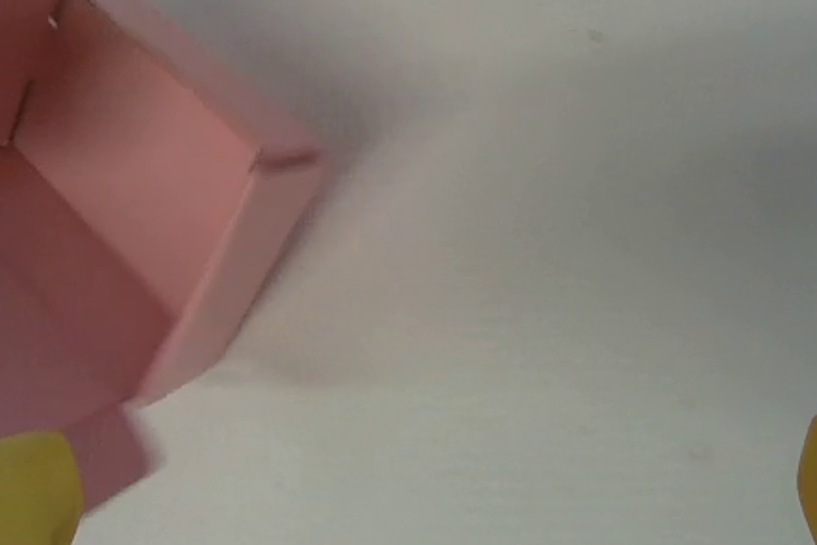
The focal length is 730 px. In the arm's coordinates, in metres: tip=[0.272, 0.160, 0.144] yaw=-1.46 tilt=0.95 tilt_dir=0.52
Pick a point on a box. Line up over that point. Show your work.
Box: at (123, 178)
Where the gripper would land: (653, 459)
Error right in the image ≈ -0.162 m
Error up in the image ≈ 0.093 m
Image right, in the arm's axes = (cos(yaw), sin(yaw)) = (cos(-1.46), sin(-1.46)) = (0.111, -0.994)
Image up, in the arm's axes = (-sin(yaw), cos(yaw)) = (0.994, 0.111)
Move = error right * image right + error up * image up = -0.162 * (0.111, -0.994) + 0.093 * (0.994, 0.111) = (0.074, 0.171) m
Target = tip + move = (0.272, 0.160) + (0.074, 0.171) = (0.346, 0.331) m
Distance to move = sqrt(0.074^2 + 0.171^2) = 0.186 m
Lined up to begin with (within 0.02 m)? 0.186 >= 0.02, so no
